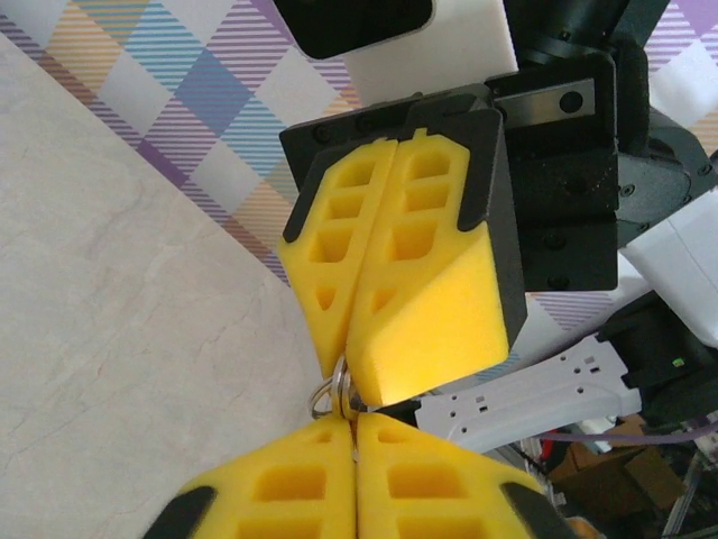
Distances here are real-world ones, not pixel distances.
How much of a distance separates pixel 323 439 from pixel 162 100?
27.34 inches

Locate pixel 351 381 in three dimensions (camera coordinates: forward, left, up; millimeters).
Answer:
(84, 0, -21)

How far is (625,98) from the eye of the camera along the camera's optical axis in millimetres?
190

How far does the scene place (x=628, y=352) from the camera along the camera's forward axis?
15.21 inches

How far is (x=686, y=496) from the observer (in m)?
2.84

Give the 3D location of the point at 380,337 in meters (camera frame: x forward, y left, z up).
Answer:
(0.081, -0.005, -0.012)

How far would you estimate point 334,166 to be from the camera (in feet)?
0.39

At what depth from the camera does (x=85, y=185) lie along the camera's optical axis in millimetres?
520

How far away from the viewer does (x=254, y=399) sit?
0.51 metres

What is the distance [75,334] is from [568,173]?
43.2cm

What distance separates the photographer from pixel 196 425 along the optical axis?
438mm

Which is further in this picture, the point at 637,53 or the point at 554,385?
the point at 554,385

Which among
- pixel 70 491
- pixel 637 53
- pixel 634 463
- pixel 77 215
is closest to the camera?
pixel 637 53

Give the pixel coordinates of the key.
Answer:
(332, 395)

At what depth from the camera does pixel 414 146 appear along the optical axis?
11.0 centimetres

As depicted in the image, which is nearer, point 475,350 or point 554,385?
point 475,350

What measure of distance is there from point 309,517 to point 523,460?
0.97 meters

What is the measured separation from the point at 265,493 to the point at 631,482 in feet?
12.16
